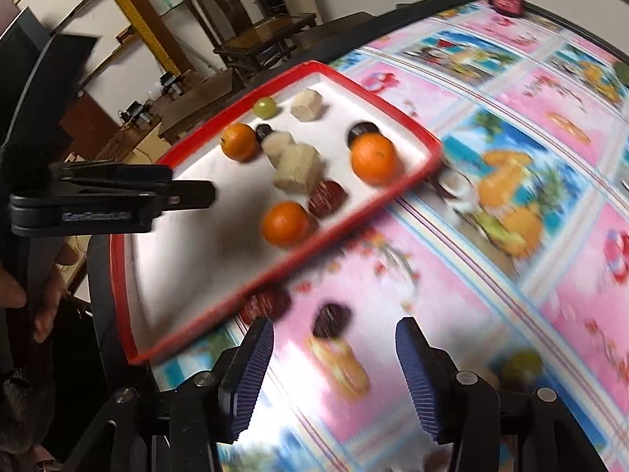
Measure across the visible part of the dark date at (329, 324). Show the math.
Real size ≈ 2.5 cm
Opposite edges: (324, 339), (339, 303)
Size in pixels = √((339 - 324)² + (339 - 303)²) = 39 px
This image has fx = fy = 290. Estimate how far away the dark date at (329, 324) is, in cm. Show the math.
Distance from the camera = focal length · real size / size in pixels = 290 · 2.5 / 39 = 18.6 cm
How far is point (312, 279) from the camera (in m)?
0.204
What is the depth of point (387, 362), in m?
0.167
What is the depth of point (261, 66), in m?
1.137
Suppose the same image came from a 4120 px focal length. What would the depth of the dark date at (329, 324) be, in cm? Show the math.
Distance from the camera = focal length · real size / size in pixels = 4120 · 2.5 / 39 = 264.1 cm
